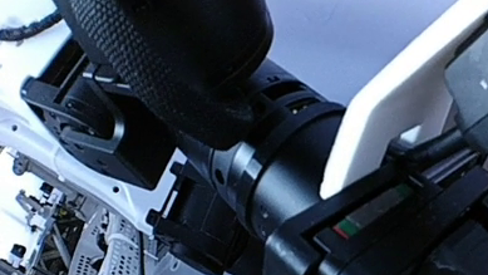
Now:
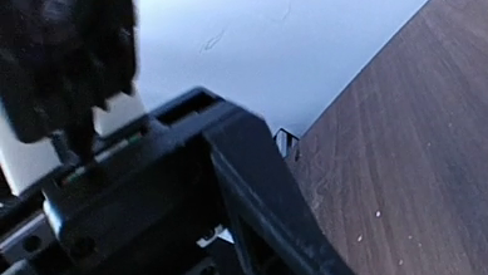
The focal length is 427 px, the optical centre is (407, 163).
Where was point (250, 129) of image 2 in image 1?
moved
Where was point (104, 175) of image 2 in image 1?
moved
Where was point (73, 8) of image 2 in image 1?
moved
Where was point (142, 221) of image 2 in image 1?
moved
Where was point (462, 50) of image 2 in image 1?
out of view
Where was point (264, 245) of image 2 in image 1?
moved
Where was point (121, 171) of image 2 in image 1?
moved
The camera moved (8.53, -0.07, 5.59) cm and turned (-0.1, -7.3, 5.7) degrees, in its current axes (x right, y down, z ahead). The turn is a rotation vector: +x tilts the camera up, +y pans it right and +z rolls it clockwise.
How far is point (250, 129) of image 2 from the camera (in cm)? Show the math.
Same point in image 1: it moved, so can't triangulate
Depth by eye ≈ 12.3 cm
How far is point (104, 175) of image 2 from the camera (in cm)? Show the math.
Same point in image 1: it moved, so can't triangulate
Depth by eye ≈ 9.8 cm
